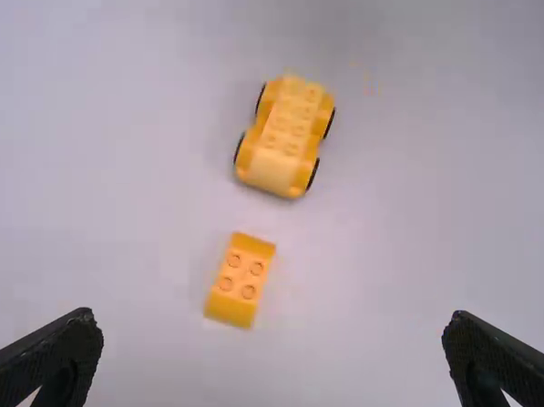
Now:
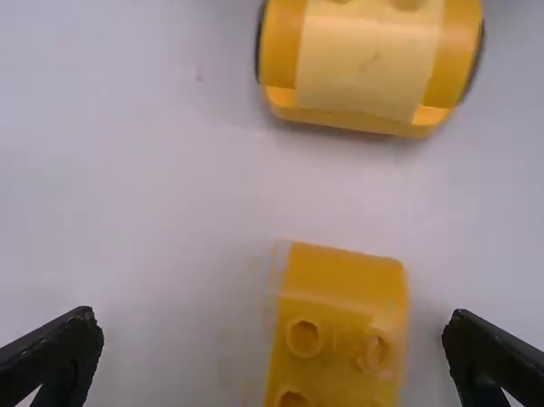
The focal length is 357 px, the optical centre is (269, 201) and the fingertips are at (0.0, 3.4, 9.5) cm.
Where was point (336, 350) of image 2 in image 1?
[245, 265]
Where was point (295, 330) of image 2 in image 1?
[232, 258]
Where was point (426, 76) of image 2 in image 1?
[293, 176]
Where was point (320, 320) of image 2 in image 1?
[241, 255]
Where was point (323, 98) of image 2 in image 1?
[257, 176]
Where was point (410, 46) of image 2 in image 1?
[288, 166]
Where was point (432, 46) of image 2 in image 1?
[296, 166]
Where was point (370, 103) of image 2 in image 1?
[273, 182]
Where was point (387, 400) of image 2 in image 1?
[259, 283]
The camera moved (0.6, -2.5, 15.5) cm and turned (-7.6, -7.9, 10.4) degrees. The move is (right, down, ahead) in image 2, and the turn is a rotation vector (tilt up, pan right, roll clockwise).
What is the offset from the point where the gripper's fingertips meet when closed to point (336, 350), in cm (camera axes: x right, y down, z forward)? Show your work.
Match in image 1: (245, 265)
Lens distortion: small
With the camera's turn undone = (245, 265) rotated by (7.6, 7.9, -10.4) degrees = (302, 216)
Disparity in y = 216 - 350 = -134 px
Pixels from centre = 216 - 201 = 15 px
Depth = (focal length * move down - pixels from centre * move ahead) / disparity = (357 * (-2.5) - 15 * 15.5) / (-134) = (-892.5 - 232.5) / (-134) = -1125 / (-134) = 8.4 cm
Right of the camera = (x - centre x) * depth / focal length = (336 - 269) * 8.4 / 357 = 1.6 cm
Down from the camera = (y - centre y) * depth / focal length = (350 - 201) * 8.4 / 357 = 3.5 cm
Offset = (right, down, depth) - fingertips = (1.6, 3.5, 8.4) - (0.0, 3.4, 9.5) = (1.6, 0.1, -1.1) cm
Would closing now pinch that exact spot? yes
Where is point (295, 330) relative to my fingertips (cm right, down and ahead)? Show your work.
Match in image 1: (232, 258)
Lens distortion: small
With the camera's turn undone = (232, 258) rotated by (7.6, 7.9, -10.4) degrees = (288, 211)
Disparity in y = 211 - 330 = -119 px
Pixels from centre = 211 - 201 = 10 px
Depth = (focal length * move down - pixels from centre * move ahead) / disparity = (357 * (-2.5) - 10 * 15.5) / (-119) = (-892.5 - 155) / (-119) = -1047.5 / (-119) = 8.8 cm
Right of the camera = (x - centre x) * depth / focal length = (295 - 269) * 8.8 / 357 = 0.6 cm
Down from the camera = (y - centre y) * depth / focal length = (330 - 201) * 8.8 / 357 = 3.2 cm
Offset = (right, down, depth) - fingertips = (0.6, 3.2, 8.8) - (0.0, 3.4, 9.5) = (0.6, -0.2, -0.7) cm
Would closing now pinch that exact spot? yes
